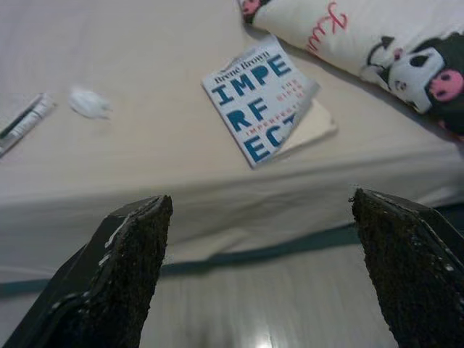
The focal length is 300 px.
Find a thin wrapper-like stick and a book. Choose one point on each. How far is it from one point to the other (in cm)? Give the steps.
Thin wrapper-like stick: pixel (25, 119), depth ≈ 52.6 cm
Book: pixel (264, 98), depth ≈ 50.0 cm
Offset in the image plane ≈ 42.4 cm
Depth offset = 52.6 - 50.0 = 2.6 cm
Distance = √(offset in the image plane² + depth offset²) = √(42.4² + 2.6²) = 42.5 cm
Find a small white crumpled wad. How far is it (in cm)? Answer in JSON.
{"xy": [90, 104], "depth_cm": 54.1}
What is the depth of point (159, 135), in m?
0.498
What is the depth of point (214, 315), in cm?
73.1
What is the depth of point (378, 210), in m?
0.088
